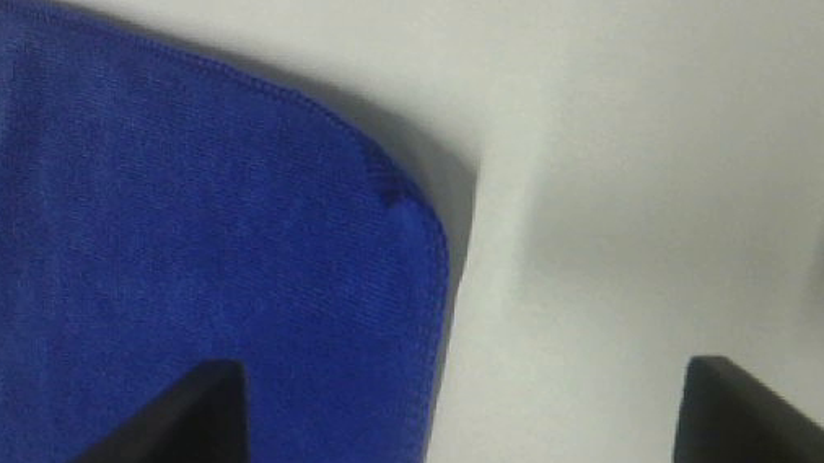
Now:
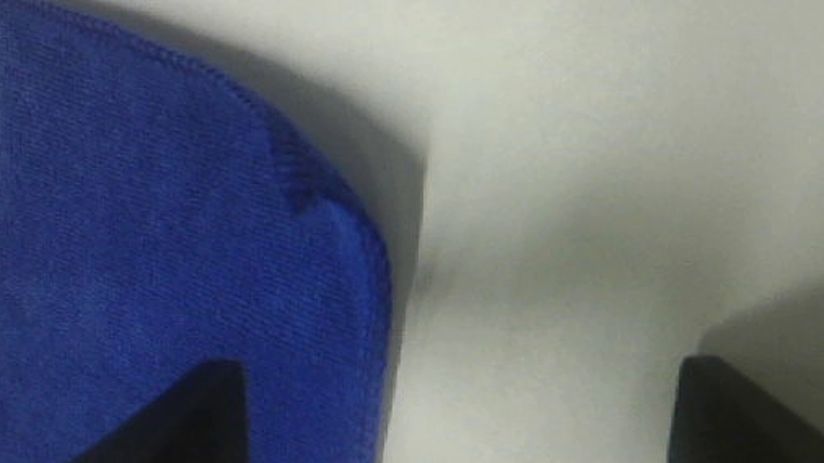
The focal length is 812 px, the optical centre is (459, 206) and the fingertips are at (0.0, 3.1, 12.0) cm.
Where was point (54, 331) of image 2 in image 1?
[141, 323]
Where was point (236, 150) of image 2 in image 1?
[319, 165]
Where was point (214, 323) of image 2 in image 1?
[292, 308]
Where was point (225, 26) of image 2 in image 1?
[313, 65]
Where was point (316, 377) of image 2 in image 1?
[381, 350]
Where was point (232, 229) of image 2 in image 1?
[311, 229]
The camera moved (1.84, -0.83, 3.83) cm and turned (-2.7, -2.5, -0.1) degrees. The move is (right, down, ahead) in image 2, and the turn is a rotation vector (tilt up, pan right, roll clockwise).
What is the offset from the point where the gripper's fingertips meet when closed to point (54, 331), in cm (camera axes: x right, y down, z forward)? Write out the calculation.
Same point in image 1: (141, 323)
Lens distortion: small
Corrected for the turn = (141, 323) rotated by (2.7, 2.5, 0.1) degrees = (183, 282)
Parallax in x = 183 − 54 = 129 px
Pixels from centre = 183 − 459 = -276 px
Depth = (focal length × move right − pixels from centre × move ahead) / parallax = (812 × 1.84 − (-276) × 3.83) / 129 = (1494.08 − (-1057.08)) / 129 = 2551.16 / 129 = 19.8 cm
Right of the camera = (x − centre x) × depth / focal length = (54 − 459) × 19.8 / 812 = -9.9 cm
Down from the camera = (y − centre y) × depth / focal length = (331 − 206) × 19.8 / 812 = 3.0 cm
From the fingertips = (right, down, depth) − fingertips = (-9.9, 3.0, 19.8) − (0.0, 3.1, 12.0) = (-9.9, -0.1, 7.8) cm
Between the fingers? no
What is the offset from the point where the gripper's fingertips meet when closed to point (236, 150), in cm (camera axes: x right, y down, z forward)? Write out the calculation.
Same point in image 1: (319, 165)
Lens distortion: small
Corrected for the turn = (319, 165) rotated by (2.7, 2.5, 0.1) degrees = (355, 127)
Parallax in x = 355 − 236 = 119 px
Pixels from centre = 355 − 459 = -104 px
Depth = (focal length × move right − pixels from centre × move ahead) / parallax = (812 × 1.84 − (-104) × 3.83) / 119 = (1494.08 − (-398.32)) / 119 = 1892.4 / 119 = 15.9 cm
Right of the camera = (x − centre x) × depth / focal length = (236 − 459) × 15.9 / 812 = -4.4 cm
Down from the camera = (y − centre y) × depth / focal length = (150 − 206) × 15.9 / 812 = -1.1 cm
From the fingertips = (right, down, depth) − fingertips = (-4.4, -1.1, 15.9) − (0.0, 3.1, 12.0) = (-4.4, -4.2, 3.9) cm
Between the fingers? no
